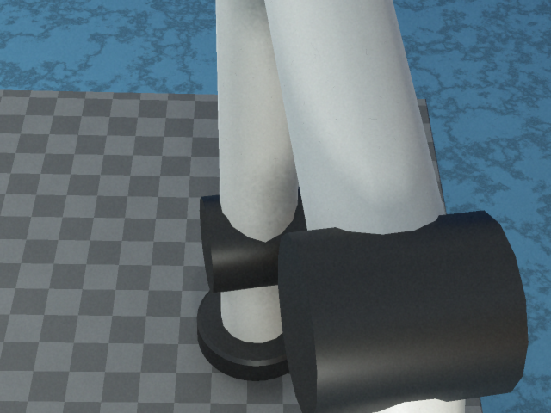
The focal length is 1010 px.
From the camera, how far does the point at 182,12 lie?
2753mm

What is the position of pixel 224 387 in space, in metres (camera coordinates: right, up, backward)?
(-0.054, -0.190, -1.059)

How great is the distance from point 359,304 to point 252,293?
535 mm

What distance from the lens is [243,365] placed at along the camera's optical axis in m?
1.043

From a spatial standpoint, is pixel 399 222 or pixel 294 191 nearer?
pixel 399 222

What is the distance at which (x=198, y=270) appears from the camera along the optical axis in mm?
1170

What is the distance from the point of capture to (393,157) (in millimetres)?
516

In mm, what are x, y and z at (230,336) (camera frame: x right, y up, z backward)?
(-48, -137, -1062)

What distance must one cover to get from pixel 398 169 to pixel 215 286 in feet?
1.557

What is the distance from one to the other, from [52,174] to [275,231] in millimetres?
436

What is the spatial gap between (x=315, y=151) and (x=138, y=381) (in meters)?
0.595

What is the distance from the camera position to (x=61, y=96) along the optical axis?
4.529ft

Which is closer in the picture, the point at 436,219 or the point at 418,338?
the point at 418,338

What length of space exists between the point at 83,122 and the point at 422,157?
0.886 metres

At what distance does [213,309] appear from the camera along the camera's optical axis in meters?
1.087

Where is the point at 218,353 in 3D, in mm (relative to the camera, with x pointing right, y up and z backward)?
(-60, -153, -1050)

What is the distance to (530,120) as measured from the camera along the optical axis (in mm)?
2487

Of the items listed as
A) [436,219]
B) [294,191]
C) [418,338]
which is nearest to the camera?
[418,338]

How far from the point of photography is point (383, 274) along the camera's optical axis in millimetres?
477

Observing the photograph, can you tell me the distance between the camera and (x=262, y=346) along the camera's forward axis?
3.460 ft

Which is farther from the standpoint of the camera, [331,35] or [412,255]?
[331,35]

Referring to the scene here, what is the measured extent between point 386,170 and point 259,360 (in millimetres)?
563

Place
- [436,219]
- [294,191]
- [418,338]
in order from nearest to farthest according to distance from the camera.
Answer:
[418,338]
[436,219]
[294,191]
